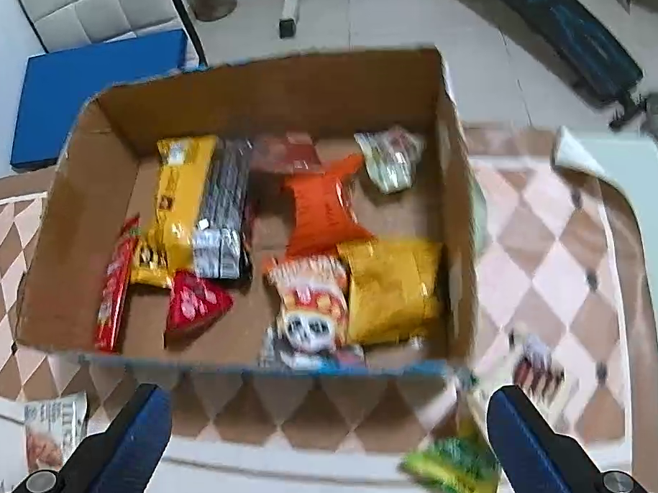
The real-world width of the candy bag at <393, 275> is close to 2.5 inches.
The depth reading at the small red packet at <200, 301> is 14.1 inches.
